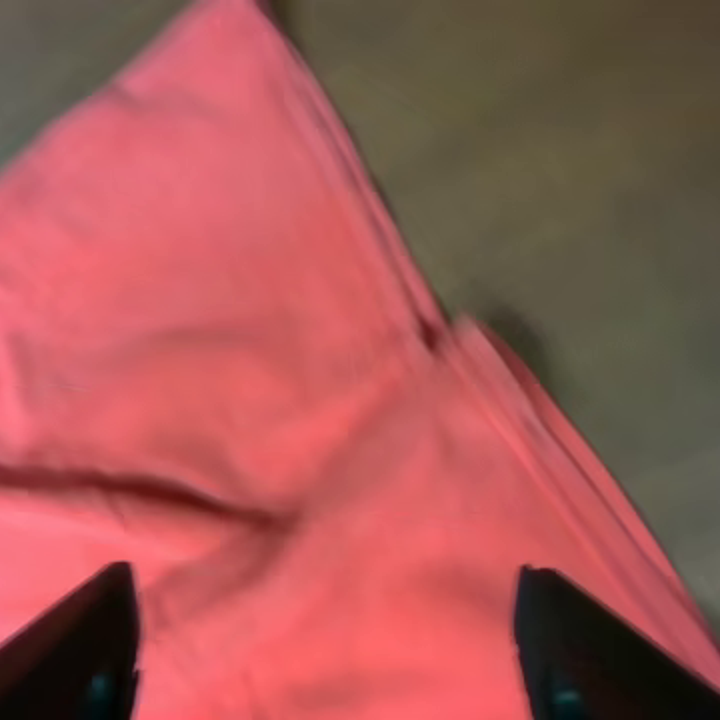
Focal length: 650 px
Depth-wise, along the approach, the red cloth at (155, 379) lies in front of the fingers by 16.1 cm.
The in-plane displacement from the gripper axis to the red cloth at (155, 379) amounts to 7.6 cm left and 4.4 cm down.
